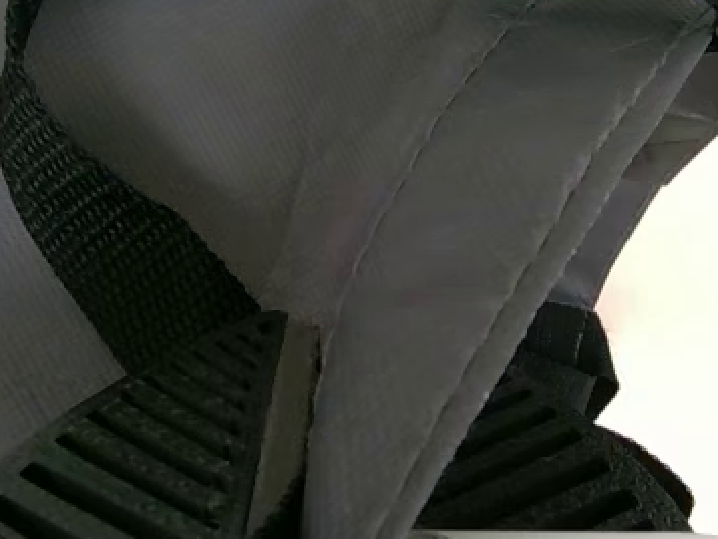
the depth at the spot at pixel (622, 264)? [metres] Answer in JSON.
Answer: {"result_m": 0.399}
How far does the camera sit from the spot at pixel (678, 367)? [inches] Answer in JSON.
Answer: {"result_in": 15.4}
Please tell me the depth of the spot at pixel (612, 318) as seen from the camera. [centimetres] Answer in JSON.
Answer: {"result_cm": 38.8}
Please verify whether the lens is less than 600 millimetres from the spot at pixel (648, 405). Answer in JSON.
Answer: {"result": true}
